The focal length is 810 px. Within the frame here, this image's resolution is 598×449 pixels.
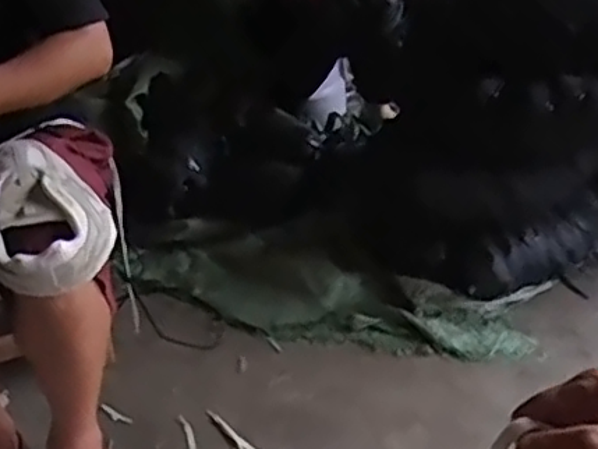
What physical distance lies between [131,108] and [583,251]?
116.6 cm

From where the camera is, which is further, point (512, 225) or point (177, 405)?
point (512, 225)

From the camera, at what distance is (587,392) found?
0.38 m

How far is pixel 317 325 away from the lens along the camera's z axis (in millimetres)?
1679

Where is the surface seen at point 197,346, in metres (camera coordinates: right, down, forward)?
(-0.200, 0.239, 1.571)

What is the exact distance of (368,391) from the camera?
4.708ft

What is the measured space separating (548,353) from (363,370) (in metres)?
0.38

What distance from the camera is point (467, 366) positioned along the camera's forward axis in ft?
4.95

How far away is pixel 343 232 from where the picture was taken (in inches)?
74.37

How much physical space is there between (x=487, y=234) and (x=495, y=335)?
0.20 metres

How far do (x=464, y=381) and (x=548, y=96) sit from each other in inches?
20.66

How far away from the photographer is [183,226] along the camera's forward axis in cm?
193.7

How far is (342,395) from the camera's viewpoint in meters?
1.44

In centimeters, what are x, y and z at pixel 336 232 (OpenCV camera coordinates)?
(8.8, 1.8, 189.1)

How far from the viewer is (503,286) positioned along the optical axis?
1692 mm

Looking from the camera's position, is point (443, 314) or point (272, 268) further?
point (272, 268)

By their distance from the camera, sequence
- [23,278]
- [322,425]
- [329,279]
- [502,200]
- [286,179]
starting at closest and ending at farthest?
[23,278], [322,425], [502,200], [329,279], [286,179]

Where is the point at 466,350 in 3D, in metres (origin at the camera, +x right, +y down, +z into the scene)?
(0.329, 0.248, 1.602)

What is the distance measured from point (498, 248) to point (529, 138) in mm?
261

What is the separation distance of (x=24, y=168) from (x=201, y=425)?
2.053 feet

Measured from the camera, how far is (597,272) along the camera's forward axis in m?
1.81

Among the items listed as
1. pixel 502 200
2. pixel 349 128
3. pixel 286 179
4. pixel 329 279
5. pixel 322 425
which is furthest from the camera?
pixel 349 128

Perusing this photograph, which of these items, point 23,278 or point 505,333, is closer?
point 23,278
